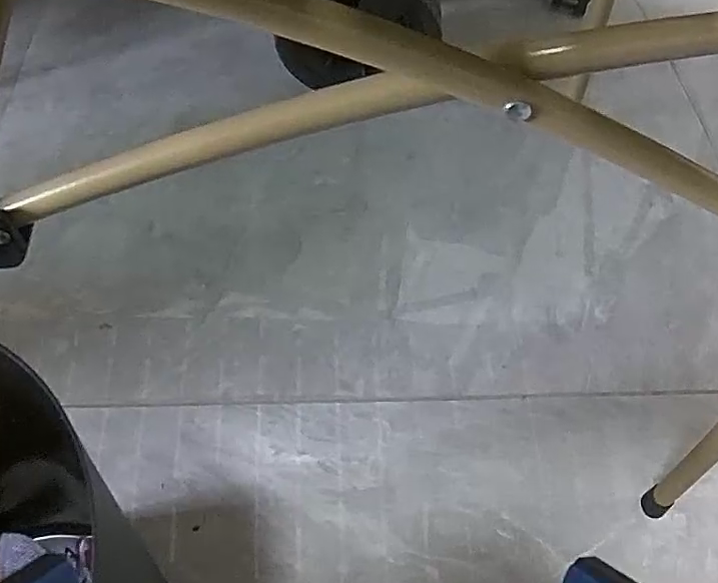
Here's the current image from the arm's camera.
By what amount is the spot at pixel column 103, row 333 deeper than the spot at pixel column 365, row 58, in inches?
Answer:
15.8
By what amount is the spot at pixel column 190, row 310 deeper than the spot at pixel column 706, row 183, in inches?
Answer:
14.8
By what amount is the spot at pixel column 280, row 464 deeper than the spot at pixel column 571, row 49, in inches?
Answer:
13.0
